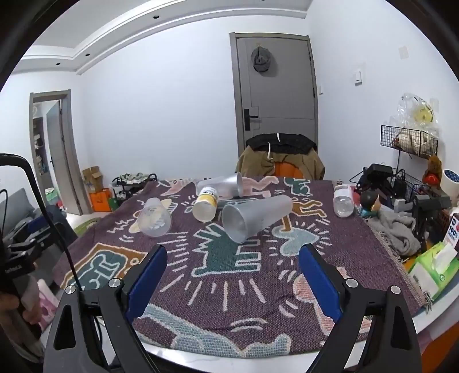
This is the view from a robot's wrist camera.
Measured point to point, the spot at x=101, y=89 and the grey cup at x=253, y=215 are 2.70 m apart.
The depth of the spot at x=289, y=52 is 1.34 m.
The distance from the spot at x=145, y=142 to the spot at x=165, y=123 is 0.35 m.
The spot at x=177, y=67 lies at a distance from the spot at x=289, y=52 of about 1.23 m.
Of the spot at x=177, y=67 and the grey cup at x=253, y=215, the shallower in depth is the grey cup at x=253, y=215.
From the lens, the spot at x=304, y=293 is about 0.24 m away.
The spot at x=165, y=123 appears at a camera distance of 1.79 m.
From the lens, the spot at x=92, y=164 is about 2.08 m away.
